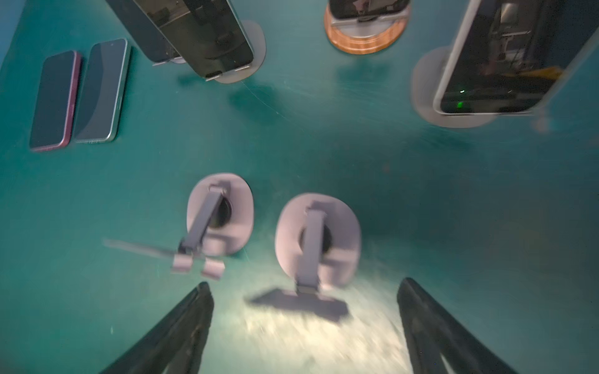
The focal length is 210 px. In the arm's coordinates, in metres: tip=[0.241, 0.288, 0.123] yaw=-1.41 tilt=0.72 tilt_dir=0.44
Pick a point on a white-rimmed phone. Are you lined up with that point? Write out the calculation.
White-rimmed phone: at (523, 43)
Spot straight below the gripper: (322, 259)
Offset right in the image ~ 0.131 m
Offset up in the image ~ 0.127 m
Image right, in the arm's axes = (cos(yaw), sin(yaw)) = (cos(-1.41), sin(-1.41)) = (0.160, -0.987)
Image up, in the arm's axes = (-sin(yaw), cos(yaw)) = (0.987, 0.160)
Move = offset right * image right + offset up * image up = 0.131 * (0.160, -0.987) + 0.127 * (0.987, 0.160) = (0.146, -0.109) m
New position = tip + move = (0.241, 0.288) + (0.146, -0.109) = (0.387, 0.179) m
Distance to move = sqrt(0.146**2 + (-0.109)**2) = 0.182 m
Lined up (within 0.02 m)? 0.182 >= 0.02, so no
